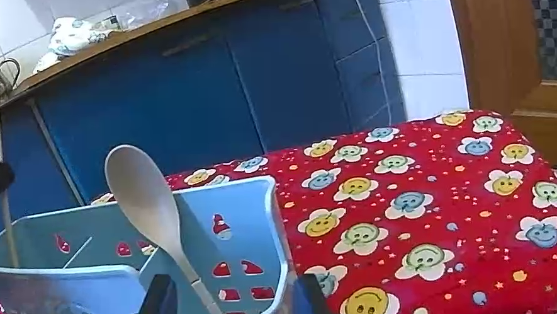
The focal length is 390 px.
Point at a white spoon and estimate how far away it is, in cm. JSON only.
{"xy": [138, 185], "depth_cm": 19.5}
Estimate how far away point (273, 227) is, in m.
0.17
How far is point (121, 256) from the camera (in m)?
0.23
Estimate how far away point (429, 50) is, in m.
1.24
